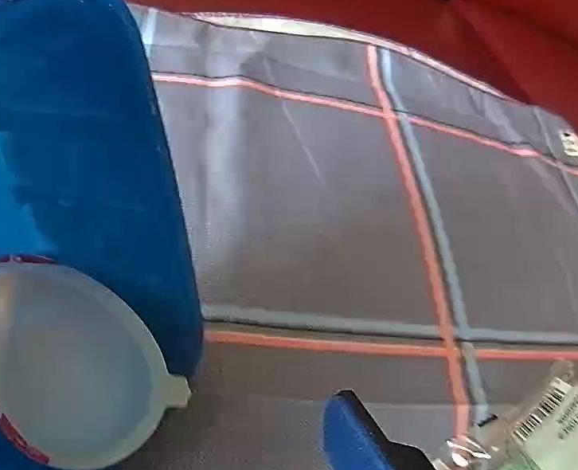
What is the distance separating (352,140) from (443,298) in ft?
0.356

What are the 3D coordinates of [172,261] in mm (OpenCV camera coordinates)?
(-32, 7, 132)

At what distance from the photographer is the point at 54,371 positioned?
12.4 centimetres

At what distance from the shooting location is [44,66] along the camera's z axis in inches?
3.82

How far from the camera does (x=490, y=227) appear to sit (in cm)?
28.6

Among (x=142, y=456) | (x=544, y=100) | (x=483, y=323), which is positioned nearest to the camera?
(x=142, y=456)

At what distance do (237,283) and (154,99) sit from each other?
11.7cm

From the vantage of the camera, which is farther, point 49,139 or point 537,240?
point 537,240

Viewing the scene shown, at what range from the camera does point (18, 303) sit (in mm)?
125

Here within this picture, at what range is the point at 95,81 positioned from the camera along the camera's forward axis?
0.099m

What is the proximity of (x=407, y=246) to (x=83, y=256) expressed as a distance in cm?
16.9

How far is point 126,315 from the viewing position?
13.9 cm

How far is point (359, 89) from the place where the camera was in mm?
328

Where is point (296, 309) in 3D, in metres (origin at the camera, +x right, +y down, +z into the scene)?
(0.004, 0.031, 0.209)

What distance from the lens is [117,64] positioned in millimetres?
95

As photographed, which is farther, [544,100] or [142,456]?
[544,100]

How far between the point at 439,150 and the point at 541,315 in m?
0.124

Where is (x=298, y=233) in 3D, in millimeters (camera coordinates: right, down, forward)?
(5, -1, 235)

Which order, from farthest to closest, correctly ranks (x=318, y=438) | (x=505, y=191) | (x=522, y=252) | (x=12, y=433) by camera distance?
(x=505, y=191) → (x=522, y=252) → (x=318, y=438) → (x=12, y=433)

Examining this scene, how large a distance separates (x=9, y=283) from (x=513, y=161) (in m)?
0.341

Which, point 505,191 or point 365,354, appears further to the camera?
point 505,191

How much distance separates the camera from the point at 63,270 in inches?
5.29
